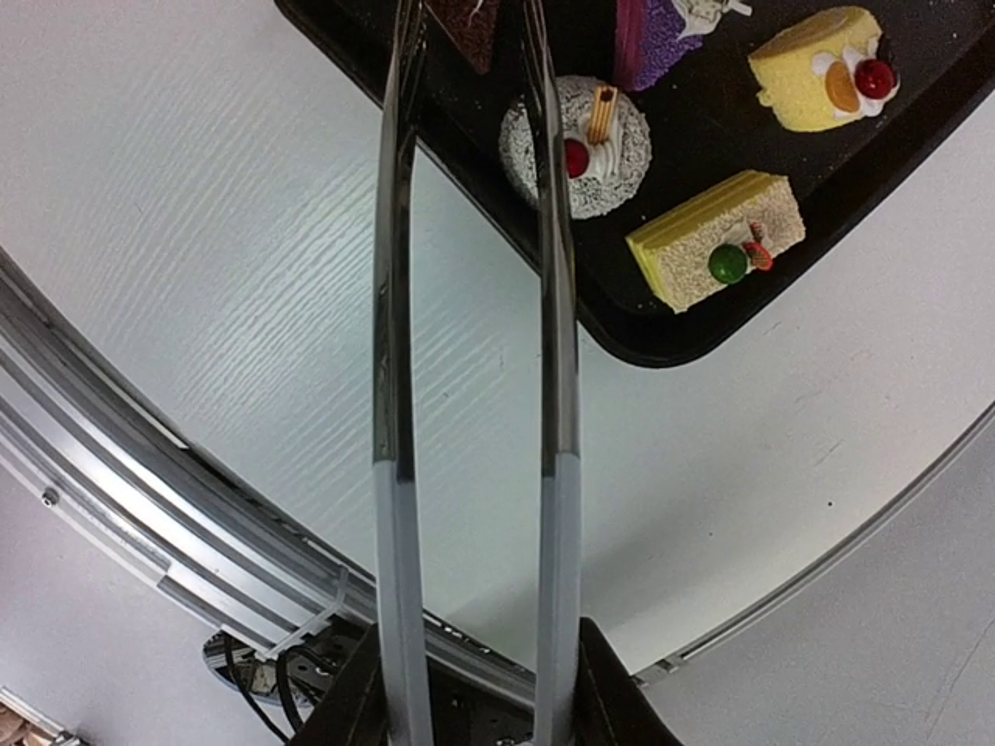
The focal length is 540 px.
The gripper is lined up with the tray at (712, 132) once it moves 9.6 cm right and 9.2 cm up.
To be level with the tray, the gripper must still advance 15.5 cm.
